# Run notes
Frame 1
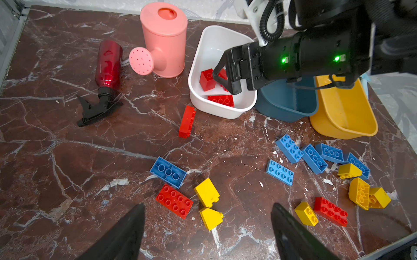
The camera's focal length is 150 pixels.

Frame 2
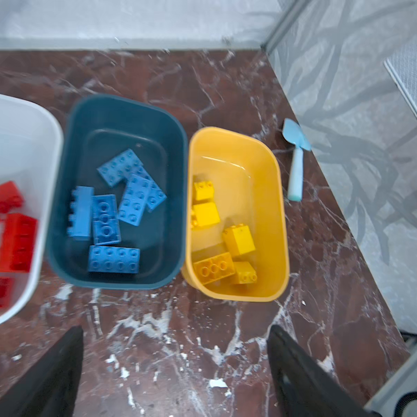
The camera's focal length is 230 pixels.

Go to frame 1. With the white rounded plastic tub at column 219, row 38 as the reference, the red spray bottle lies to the left in the picture.
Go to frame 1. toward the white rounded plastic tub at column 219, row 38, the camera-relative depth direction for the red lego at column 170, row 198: farther
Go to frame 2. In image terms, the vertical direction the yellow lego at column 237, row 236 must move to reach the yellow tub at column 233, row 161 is up.
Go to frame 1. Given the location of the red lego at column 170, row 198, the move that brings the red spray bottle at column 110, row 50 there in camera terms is 150 mm right, 286 mm down and 60 mm back.
